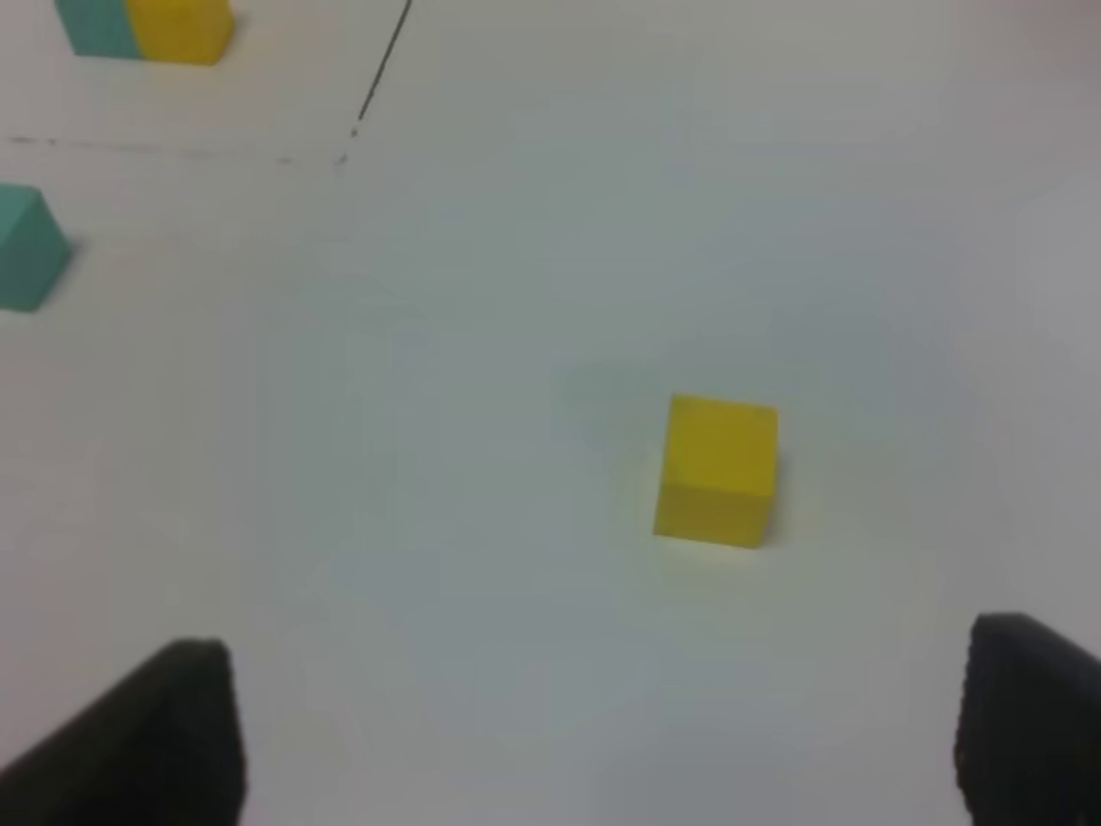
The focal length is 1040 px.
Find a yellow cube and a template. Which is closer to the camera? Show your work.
Yellow cube: pixel (719, 468), depth ≈ 38.0 cm
Template: pixel (145, 30), depth ≈ 56.8 cm
Depths: 38.0 < 56.8
Answer: yellow cube
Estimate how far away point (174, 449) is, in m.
0.42
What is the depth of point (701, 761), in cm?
34.8
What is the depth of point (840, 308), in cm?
47.8
